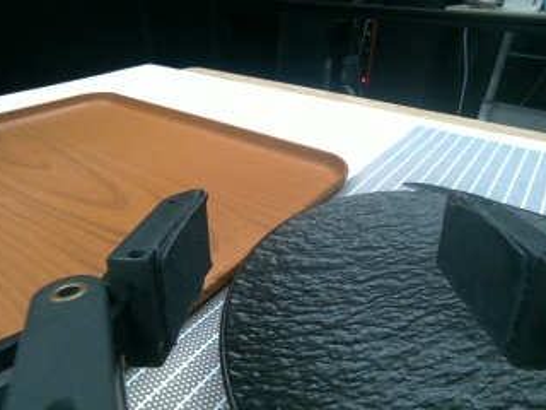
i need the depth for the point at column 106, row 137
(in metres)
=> 0.389 metres
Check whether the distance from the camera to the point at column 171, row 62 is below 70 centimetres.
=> No
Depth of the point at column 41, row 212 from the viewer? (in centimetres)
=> 27.1 centimetres
